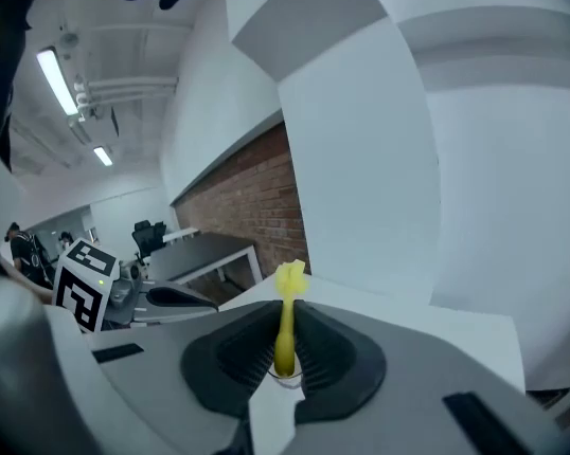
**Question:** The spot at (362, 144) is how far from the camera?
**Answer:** 0.332 m

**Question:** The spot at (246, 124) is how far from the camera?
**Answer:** 0.691 m

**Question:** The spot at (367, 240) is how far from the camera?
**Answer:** 0.404 m

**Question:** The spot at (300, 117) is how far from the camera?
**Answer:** 0.427 m

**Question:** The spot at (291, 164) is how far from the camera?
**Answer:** 0.748 m

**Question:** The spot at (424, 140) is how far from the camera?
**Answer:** 0.235 m

